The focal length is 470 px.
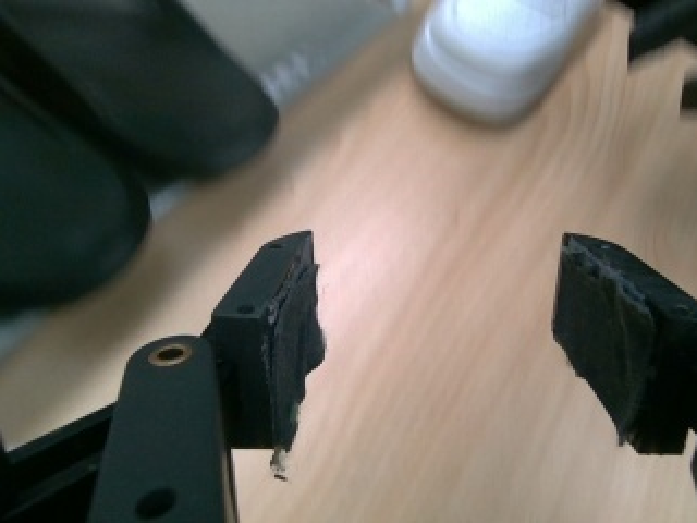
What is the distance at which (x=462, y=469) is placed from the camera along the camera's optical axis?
21.9 cm

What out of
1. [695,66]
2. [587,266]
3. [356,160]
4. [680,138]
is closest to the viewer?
[587,266]

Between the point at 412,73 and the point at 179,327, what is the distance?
0.241 m

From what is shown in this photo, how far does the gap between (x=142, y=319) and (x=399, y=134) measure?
19.2 cm

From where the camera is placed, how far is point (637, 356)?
0.072 metres

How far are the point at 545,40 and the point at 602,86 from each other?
0.106 metres

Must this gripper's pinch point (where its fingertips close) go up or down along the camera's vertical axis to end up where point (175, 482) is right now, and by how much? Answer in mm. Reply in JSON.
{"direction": "down", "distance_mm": 21}

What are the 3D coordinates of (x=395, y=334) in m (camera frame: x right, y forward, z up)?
(0.025, 0.247, -0.038)

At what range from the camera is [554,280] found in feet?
0.905

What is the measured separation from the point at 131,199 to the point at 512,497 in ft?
0.741

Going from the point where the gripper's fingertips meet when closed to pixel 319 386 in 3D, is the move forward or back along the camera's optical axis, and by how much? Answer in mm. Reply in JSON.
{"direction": "forward", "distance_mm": 119}

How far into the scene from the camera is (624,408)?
0.076m

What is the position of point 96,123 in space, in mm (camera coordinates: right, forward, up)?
(-123, 244, 68)

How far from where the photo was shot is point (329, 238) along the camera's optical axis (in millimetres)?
269

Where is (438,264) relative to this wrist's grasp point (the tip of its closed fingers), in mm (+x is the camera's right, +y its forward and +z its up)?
(33, 160, 0)

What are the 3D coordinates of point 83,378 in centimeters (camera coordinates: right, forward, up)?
(-11.6, 21.8, -5.1)

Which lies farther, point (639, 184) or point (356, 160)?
point (639, 184)

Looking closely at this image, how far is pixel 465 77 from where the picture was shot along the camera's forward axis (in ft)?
0.982

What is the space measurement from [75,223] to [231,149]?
0.079 meters

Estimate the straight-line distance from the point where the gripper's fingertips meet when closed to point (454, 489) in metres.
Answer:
0.149

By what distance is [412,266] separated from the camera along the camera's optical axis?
0.267 m

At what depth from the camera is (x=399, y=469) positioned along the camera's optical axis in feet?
0.707

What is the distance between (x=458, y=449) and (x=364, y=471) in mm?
47

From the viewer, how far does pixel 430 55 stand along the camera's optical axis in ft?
1.030

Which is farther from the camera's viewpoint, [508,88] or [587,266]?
[508,88]

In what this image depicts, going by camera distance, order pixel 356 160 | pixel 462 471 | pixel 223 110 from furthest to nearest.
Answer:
pixel 356 160
pixel 223 110
pixel 462 471

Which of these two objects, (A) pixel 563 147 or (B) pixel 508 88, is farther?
(A) pixel 563 147
